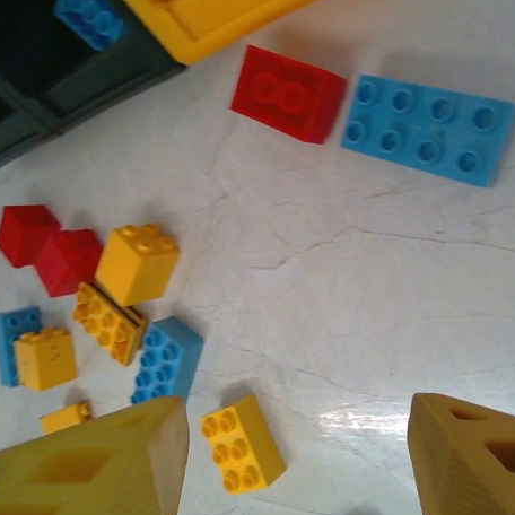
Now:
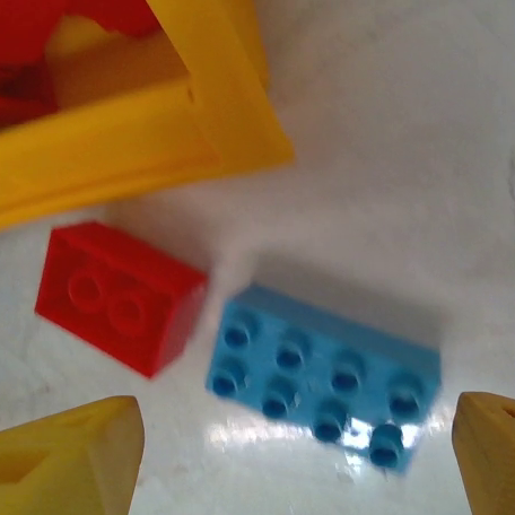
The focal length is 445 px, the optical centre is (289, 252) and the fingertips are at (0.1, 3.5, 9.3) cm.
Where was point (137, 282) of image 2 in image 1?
[299, 76]
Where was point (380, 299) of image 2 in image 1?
[473, 77]
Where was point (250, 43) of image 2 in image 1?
out of view
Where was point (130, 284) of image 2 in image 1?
[295, 77]
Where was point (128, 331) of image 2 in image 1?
[291, 110]
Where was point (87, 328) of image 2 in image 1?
[264, 113]
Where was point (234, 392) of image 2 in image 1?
[361, 137]
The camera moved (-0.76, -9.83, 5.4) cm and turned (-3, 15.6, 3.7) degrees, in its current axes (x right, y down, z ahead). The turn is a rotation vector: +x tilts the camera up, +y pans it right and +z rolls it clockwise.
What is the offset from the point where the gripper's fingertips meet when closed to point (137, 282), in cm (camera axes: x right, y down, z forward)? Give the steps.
In image 1: (299, 76)
Lens distortion: small
With the camera's turn undone = (299, 76) rotated by (3, -15.6, -3.7) degrees = (161, 45)
Shift in y = 45 - 282 = -237 px
Pixels from centre = 45 - 252 = -207 px
Depth = (focal length * move down - pixels from centre * move ahead) / shift = (445 * (-9.83) - (-207) * 5.4) / (-237) = (-4374.35 - (-1117.8)) / (-237) = -3256.55 / (-237) = 13.7 cm
Right of the camera = (x - centre x) * depth / focal length = (137 - 289) * 13.7 / 445 = -4.7 cm
Down from the camera = (y - centre y) * depth / focal length = (282 - 252) * 13.7 / 445 = 0.9 cm
Offset = (right, down, depth) - fingertips = (-4.7, 0.9, 13.7) - (0.1, 3.5, 9.3) = (-4.8, -2.6, 4.4) cm
Between the fingers? no
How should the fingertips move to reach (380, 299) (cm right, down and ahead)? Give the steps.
In image 1: (473, 77)
Lens distortion: small
With the camera's turn undone = (473, 77) rotated by (3, -15.6, -3.7) degrees = (334, 55)
Shift in y = 55 - 299 = -244 px
Pixels from centre = 55 - 252 = -197 px
Depth = (focal length * move down - pixels from centre * move ahead) / shift = (445 * (-9.83) - (-197) * 5.4) / (-244) = (-4374.35 - (-1063.8)) / (-244) = -3310.55 / (-244) = 13.6 cm
Right of the camera = (x - centre x) * depth / focal length = (380 - 289) * 13.6 / 445 = 2.8 cm
Down from the camera = (y - centre y) * depth / focal length = (299 - 252) * 13.6 / 445 = 1.4 cm
Offset = (right, down, depth) - fingertips = (2.8, 1.4, 13.6) - (0.1, 3.5, 9.3) = (2.7, -2.1, 4.3) cm
Between the fingers? no
